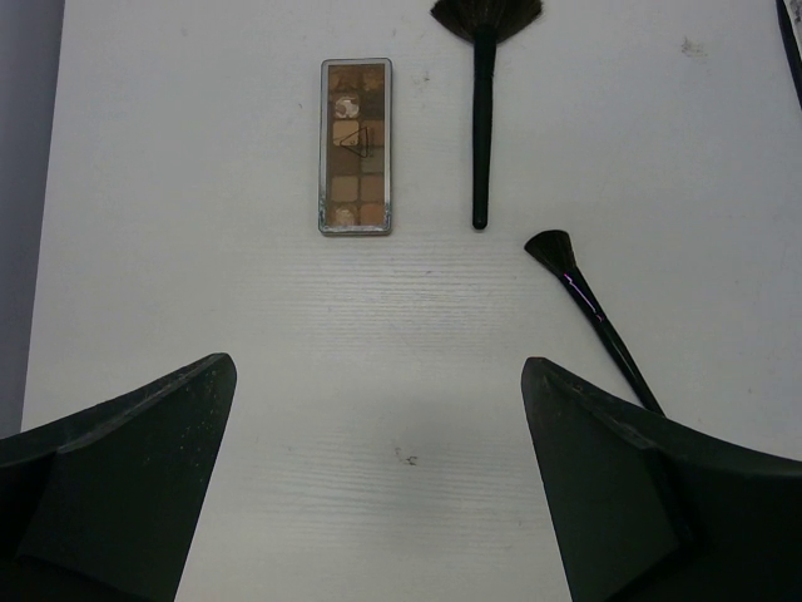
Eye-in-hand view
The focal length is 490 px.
Operator: Pick right or left: which side of the gripper is the black fan brush at (479,113) on in the image?
1) left
2) right
Robot: 2
Operator: Pick left or right: where is the gripper relative to the small black brush at (589,315) in the picture?
1) right
2) left
Robot: 2
Operator: With the small black brush at (589,315) as the fixed target, is the black fan brush at (479,113) moved down or up in the image?
1) down
2) up
Robot: 1
